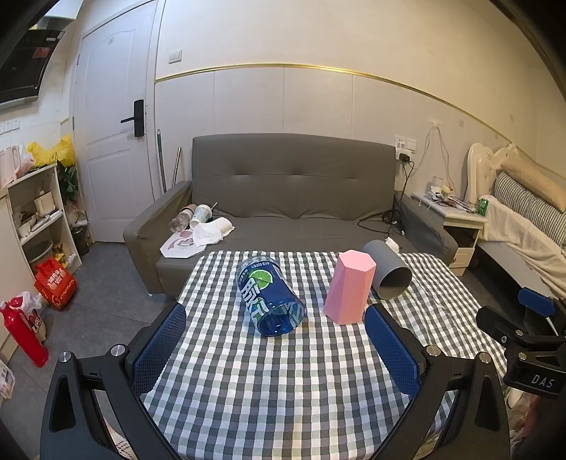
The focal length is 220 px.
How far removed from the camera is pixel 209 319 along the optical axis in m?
0.295

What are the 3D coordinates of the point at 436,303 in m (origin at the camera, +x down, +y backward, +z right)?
(0.111, -0.304, 0.293)

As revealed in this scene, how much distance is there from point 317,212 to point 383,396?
103.0 cm

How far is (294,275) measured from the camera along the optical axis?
0.393 m

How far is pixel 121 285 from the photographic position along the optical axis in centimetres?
106.0

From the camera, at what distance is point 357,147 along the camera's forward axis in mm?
1032

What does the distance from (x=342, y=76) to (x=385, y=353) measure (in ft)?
4.385

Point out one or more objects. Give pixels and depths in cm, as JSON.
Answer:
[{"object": "pink cup", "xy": [348, 287], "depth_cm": 26.6}, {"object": "counter", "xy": [283, 389], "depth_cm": 20.4}, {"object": "blue cup", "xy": [270, 297], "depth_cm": 25.6}]

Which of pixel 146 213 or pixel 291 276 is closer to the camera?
pixel 291 276

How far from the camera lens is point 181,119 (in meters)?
1.053

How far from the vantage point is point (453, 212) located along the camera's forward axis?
923mm

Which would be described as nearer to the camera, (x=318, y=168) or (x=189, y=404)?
(x=189, y=404)

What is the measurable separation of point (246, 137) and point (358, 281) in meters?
1.016

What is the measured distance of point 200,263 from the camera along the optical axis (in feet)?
1.380

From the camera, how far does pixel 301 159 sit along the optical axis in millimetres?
1068

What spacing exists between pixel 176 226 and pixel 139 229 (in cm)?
26.5

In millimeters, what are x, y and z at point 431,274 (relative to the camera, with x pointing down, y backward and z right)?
(70, -391, 348)

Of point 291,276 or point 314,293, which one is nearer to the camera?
point 314,293
